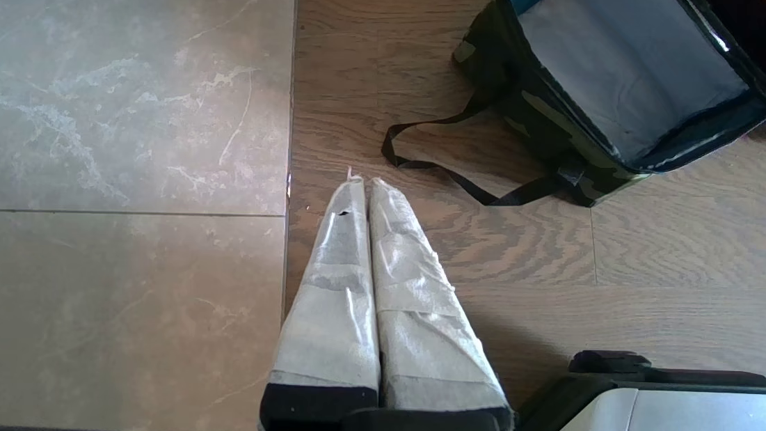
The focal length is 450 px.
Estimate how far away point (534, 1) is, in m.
0.67
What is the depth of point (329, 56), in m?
0.71
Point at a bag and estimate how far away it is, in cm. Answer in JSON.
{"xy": [598, 54], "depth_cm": 67.1}
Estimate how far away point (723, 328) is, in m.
0.61
